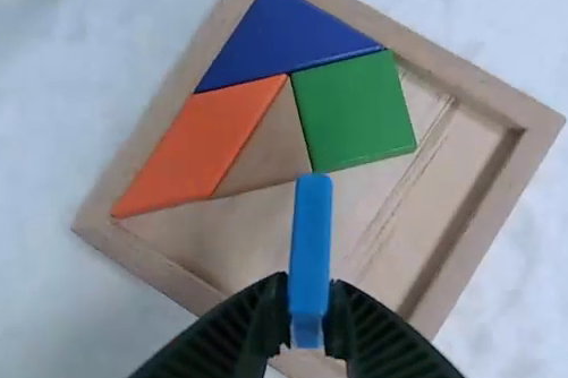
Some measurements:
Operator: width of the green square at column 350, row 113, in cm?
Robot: roughly 3.7 cm
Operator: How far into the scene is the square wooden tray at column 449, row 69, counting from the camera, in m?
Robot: It's about 0.184 m away.
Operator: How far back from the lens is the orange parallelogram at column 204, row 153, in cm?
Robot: Approximately 18.2 cm.
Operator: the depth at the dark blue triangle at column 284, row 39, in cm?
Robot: Around 18.4 cm.
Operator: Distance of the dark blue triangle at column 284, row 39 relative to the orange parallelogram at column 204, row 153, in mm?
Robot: ~50 mm
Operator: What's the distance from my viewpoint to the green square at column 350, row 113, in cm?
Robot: Around 18.0 cm.
